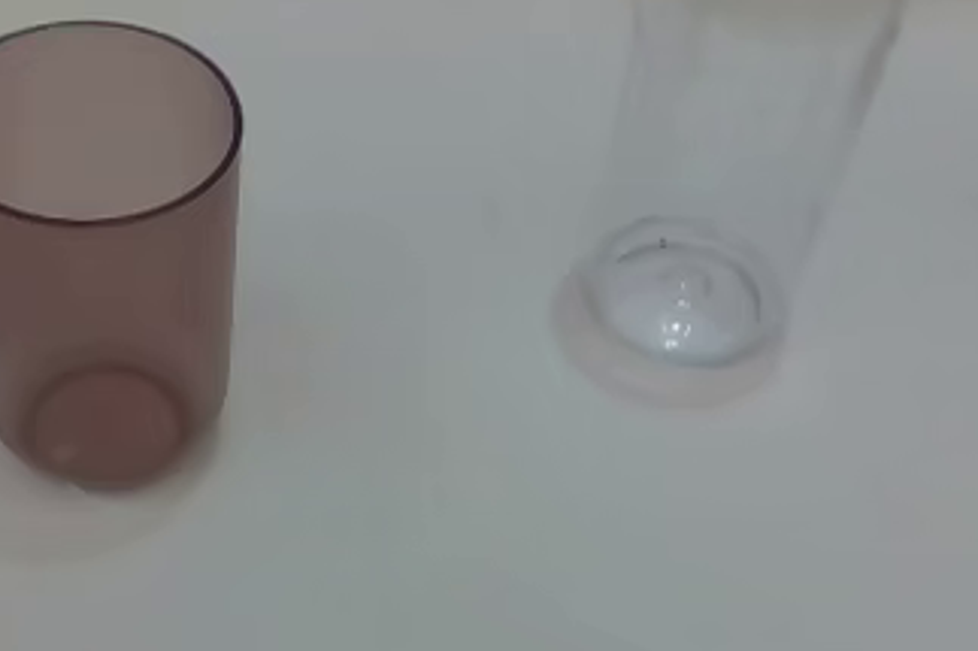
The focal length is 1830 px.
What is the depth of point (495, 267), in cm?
53.9
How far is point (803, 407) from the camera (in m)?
0.510
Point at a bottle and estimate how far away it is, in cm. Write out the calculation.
Pixel: (740, 110)
Edges: (628, 72), (862, 122)
Size in the image = sqrt((862 - 628)**2 + (122 - 72)**2) = 239 px
Physical size ~ 6.0 cm
Depth = focal length * physical size / size in the image = 1830 * 6.0 / 239 = 45.9 cm
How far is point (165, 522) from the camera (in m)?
0.468
